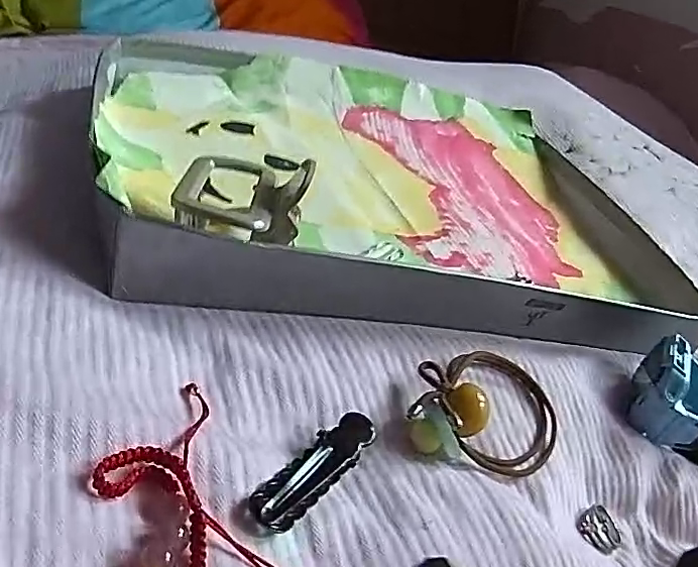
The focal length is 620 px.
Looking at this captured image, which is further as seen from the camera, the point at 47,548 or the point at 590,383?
the point at 590,383

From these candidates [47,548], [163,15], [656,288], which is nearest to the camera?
[47,548]

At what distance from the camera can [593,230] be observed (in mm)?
439

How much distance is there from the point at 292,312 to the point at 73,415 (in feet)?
0.326

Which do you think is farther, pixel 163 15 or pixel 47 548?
pixel 163 15

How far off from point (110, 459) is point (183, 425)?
0.030m

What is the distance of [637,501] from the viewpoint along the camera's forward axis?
0.236 meters

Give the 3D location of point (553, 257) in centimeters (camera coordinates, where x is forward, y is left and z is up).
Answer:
(37.5, -12.9, 2.0)

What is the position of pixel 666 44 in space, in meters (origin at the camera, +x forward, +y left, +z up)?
(1.310, -0.810, 0.607)

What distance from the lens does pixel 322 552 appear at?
149 millimetres

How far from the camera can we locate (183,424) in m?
0.161

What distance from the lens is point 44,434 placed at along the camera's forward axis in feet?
0.436

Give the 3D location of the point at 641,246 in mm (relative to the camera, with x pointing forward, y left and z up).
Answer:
(403, -207, 34)

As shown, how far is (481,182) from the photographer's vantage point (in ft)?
1.428

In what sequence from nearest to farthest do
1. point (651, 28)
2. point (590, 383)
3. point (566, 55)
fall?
point (590, 383) < point (651, 28) < point (566, 55)

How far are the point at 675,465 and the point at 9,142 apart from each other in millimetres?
355

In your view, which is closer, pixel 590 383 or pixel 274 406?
pixel 274 406

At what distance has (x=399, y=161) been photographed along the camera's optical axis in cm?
41.0

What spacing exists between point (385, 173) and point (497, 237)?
79 millimetres

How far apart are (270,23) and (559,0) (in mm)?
977

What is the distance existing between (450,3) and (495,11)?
0.526 feet

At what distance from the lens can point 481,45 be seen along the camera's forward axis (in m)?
1.780

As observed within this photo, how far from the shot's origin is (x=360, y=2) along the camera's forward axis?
159.3cm
